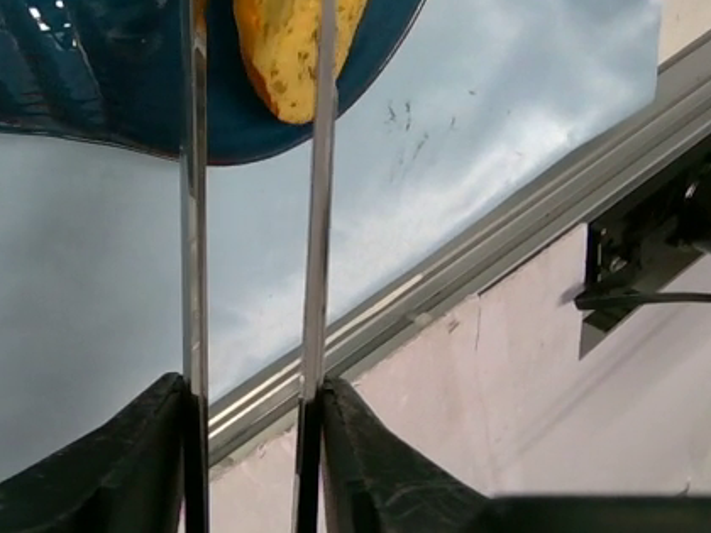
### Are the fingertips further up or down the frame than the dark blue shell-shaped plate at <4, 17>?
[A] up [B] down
B

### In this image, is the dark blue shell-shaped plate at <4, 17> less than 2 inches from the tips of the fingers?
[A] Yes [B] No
B

